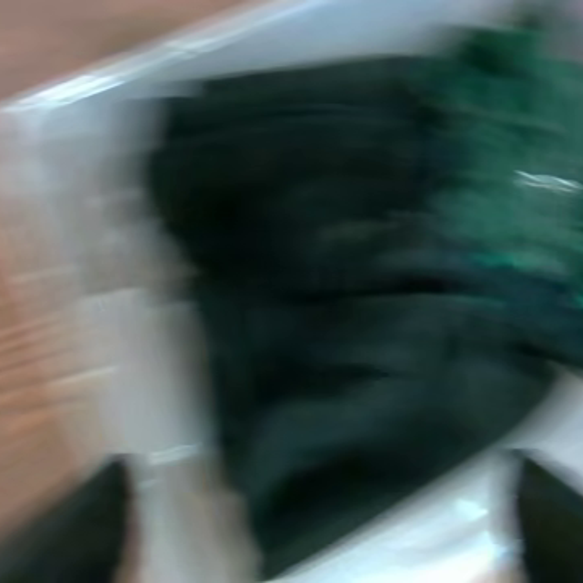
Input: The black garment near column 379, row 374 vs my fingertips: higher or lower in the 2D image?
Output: higher
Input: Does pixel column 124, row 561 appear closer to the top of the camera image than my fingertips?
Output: no
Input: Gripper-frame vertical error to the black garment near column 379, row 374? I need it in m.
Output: down by 0.099 m
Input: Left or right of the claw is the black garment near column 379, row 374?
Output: right
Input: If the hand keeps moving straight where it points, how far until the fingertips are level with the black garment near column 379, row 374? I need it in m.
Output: 0.174 m
